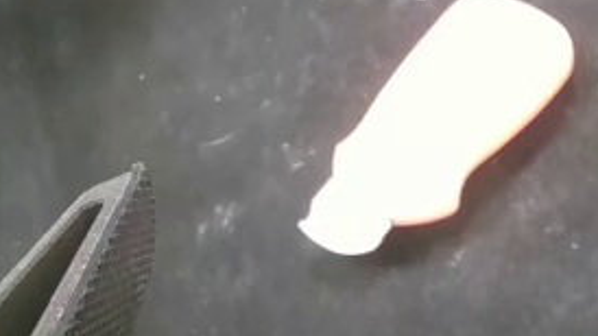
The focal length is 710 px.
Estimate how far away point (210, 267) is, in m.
0.291
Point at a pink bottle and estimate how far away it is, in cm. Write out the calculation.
Pixel: (463, 105)
Opposite edges: (329, 249), (539, 9)
Span in pixels = √((539 - 329)² + (249 - 9)²) = 319 px
Physical span ≈ 11.9 cm
Distance from the camera = focal length · physical span / span in pixels = 710 · 11.9 / 319 = 26.5 cm
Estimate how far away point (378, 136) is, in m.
0.265
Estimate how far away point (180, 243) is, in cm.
30.4
